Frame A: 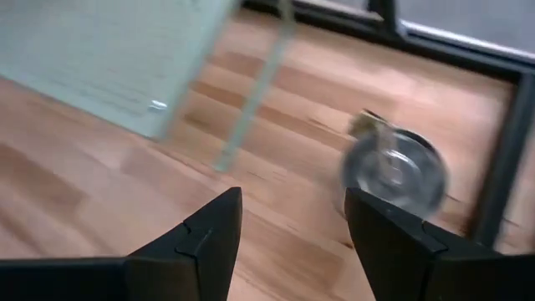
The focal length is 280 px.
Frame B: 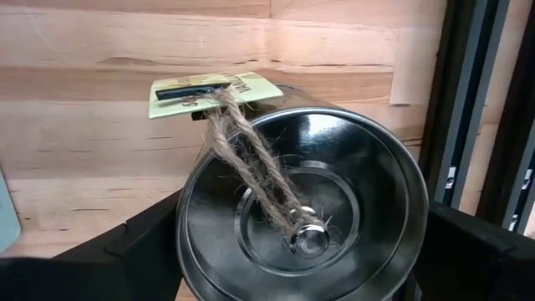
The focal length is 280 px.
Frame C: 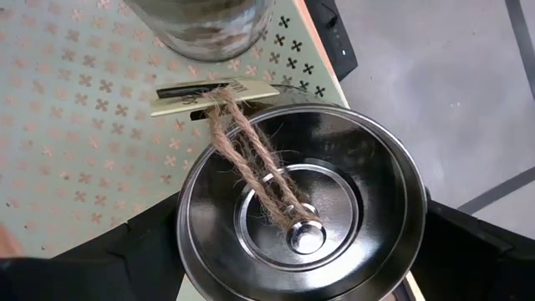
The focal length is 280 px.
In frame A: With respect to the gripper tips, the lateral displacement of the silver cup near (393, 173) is 8.5 centimeters right.
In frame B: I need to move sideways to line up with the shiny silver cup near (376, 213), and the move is 2.4 centimeters right.
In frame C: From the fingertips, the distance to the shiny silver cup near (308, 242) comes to 3.2 centimeters.
